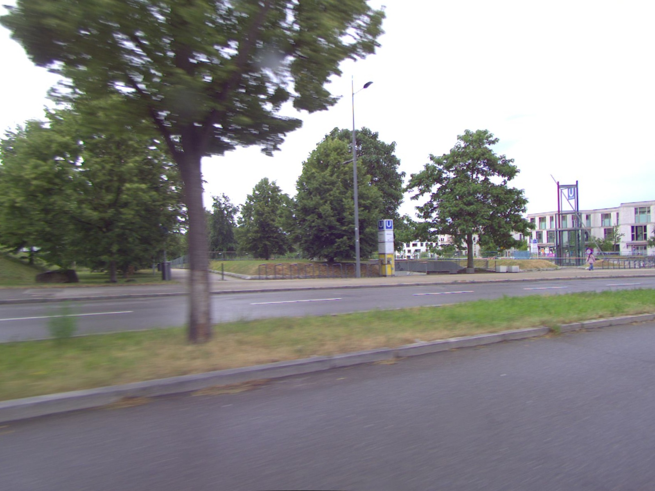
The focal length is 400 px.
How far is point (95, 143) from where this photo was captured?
15619mm

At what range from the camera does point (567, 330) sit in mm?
7706

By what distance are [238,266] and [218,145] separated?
2291cm

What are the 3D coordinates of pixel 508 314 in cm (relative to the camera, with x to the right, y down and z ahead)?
(356, 132, 815)

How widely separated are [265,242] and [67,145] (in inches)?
1049

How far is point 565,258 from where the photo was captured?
59830 mm

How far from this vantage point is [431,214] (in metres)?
35.0

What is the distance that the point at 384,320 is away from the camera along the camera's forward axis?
24.3 feet

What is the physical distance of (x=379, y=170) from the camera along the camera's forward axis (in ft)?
138

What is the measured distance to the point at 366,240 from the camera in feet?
95.8

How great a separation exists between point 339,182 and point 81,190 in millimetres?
16472

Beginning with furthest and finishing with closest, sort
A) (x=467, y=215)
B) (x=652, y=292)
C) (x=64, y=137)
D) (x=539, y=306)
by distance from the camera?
1. (x=467, y=215)
2. (x=64, y=137)
3. (x=652, y=292)
4. (x=539, y=306)

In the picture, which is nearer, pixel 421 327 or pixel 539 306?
pixel 421 327

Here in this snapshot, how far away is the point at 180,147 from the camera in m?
5.18

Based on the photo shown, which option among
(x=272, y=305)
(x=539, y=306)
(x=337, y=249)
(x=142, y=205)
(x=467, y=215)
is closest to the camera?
(x=539, y=306)

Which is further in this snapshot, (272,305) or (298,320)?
(272,305)

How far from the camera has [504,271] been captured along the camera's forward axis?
26.0m

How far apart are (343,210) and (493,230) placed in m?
13.0

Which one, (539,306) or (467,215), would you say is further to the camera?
(467,215)

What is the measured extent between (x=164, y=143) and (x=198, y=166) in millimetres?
518

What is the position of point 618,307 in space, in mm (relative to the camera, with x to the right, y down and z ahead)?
(6641, 1357, 9597)

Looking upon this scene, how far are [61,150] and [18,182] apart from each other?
3237mm

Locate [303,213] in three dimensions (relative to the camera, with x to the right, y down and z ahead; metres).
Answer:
(-1.66, -2.09, 27.19)
